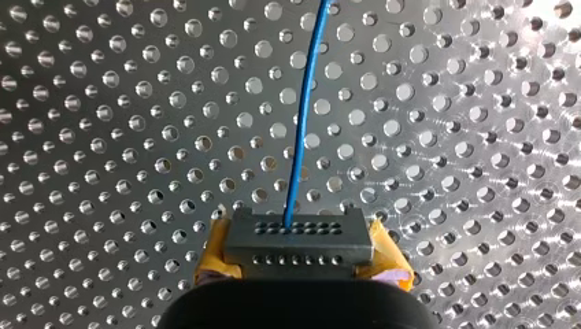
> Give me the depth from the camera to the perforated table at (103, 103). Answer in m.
Around 0.240 meters
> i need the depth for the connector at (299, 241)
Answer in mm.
Around 113 millimeters
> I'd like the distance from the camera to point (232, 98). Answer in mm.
Around 234 millimeters
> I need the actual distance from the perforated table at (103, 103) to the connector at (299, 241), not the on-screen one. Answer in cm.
Around 17.9 centimeters
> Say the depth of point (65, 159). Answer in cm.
Around 24.9 centimeters
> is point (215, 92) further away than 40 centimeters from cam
Nope
